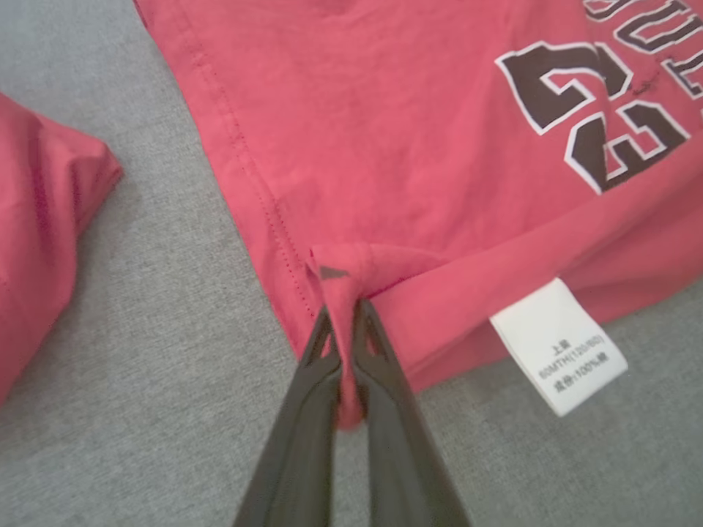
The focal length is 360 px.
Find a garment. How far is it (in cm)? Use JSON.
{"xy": [469, 148], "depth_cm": 15.1}
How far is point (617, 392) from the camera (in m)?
0.135
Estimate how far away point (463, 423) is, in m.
0.126
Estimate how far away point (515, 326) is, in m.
0.105
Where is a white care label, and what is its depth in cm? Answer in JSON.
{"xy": [570, 359], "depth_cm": 9.9}
